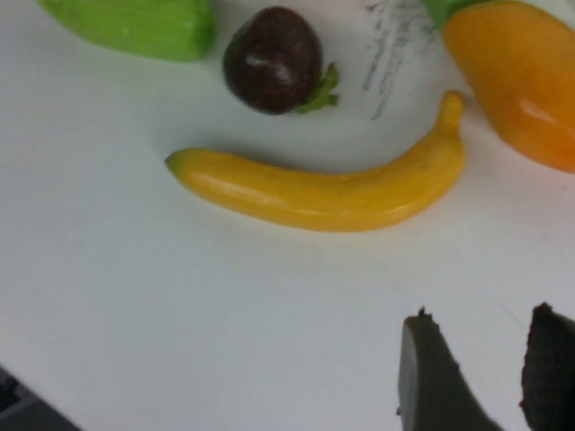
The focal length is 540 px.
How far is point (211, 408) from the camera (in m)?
0.32
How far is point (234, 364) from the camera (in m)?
0.32
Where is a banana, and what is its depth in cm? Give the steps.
Position in the image: (323, 191)
Edge pixels: (216, 203), (464, 150)
Size in pixels = sqrt((464 - 216)**2 + (203 - 150)**2) = 254 px
Actual size ~ 15.0 cm
Distance from the camera = focal length * actual size / size in pixels = 540 * 15.0 / 254 = 31.9 cm
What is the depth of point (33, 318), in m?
0.35
